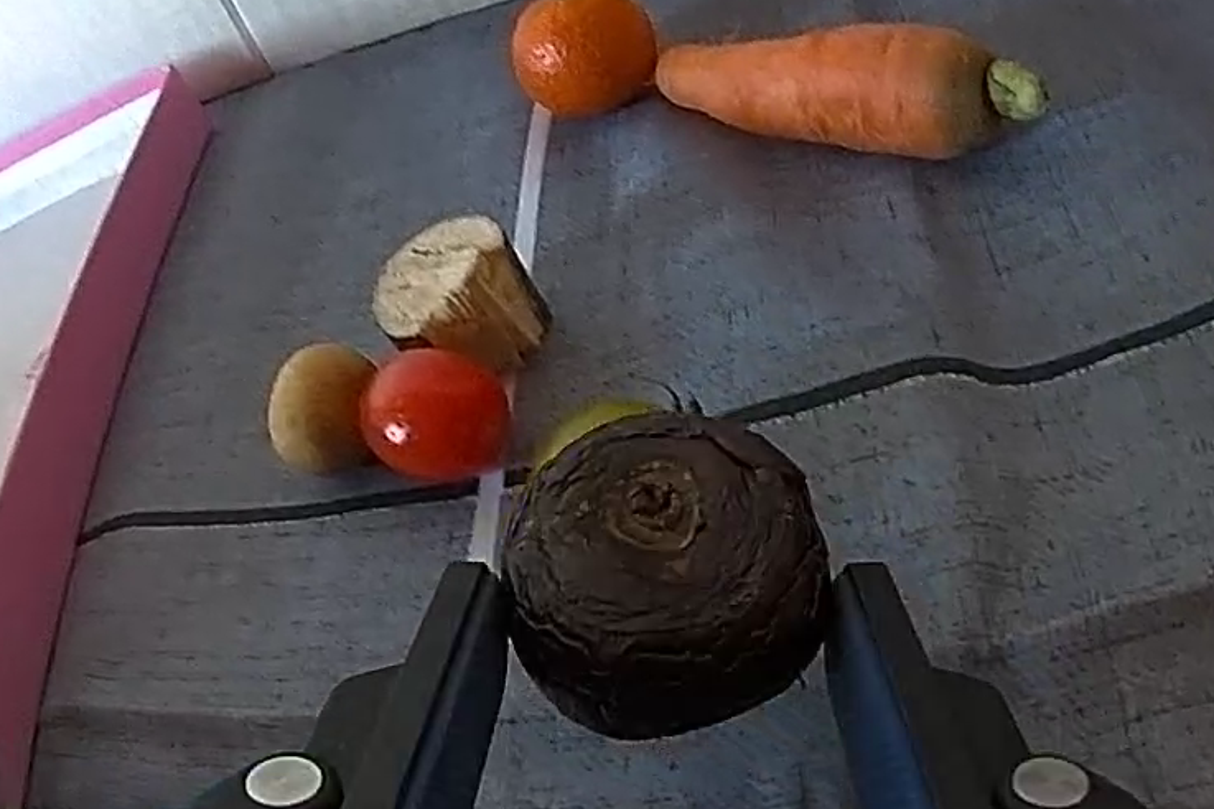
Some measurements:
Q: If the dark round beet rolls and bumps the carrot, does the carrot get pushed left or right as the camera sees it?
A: Right.
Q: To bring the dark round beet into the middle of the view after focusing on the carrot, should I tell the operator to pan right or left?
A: Left.
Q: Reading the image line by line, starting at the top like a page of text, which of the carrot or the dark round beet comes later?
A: The dark round beet.
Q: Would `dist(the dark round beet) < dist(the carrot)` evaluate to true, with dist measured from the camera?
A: Yes.
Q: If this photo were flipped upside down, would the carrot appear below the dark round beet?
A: Yes.
